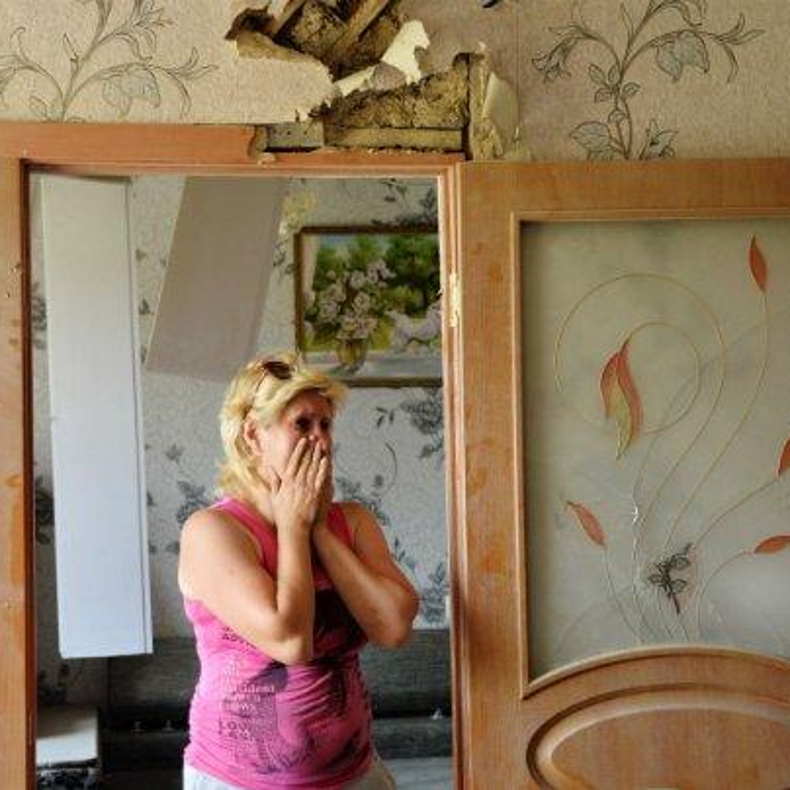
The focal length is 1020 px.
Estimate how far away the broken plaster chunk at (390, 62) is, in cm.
174.0
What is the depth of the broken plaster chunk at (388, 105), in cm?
175.7
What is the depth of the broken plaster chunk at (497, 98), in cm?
175.6
